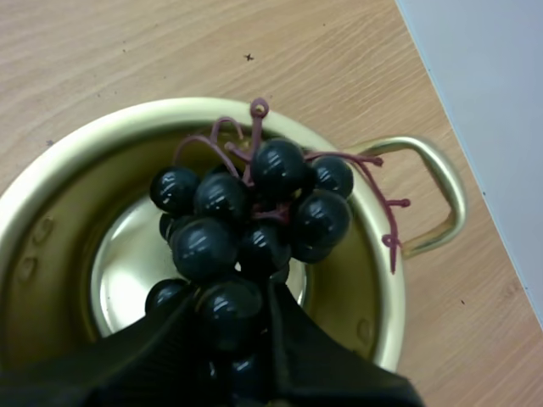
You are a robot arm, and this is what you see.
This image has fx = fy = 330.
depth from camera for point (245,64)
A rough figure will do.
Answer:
Roughly 20 centimeters from the viewpoint.
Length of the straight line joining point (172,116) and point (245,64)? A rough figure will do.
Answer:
About 10 centimeters apart.
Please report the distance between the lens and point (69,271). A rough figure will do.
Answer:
Estimated at 15 centimeters.
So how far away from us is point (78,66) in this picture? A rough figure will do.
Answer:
18 centimeters from the camera.
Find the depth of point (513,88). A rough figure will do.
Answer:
Looks like 25 centimeters.
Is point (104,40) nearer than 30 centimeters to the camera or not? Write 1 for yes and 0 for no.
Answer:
1
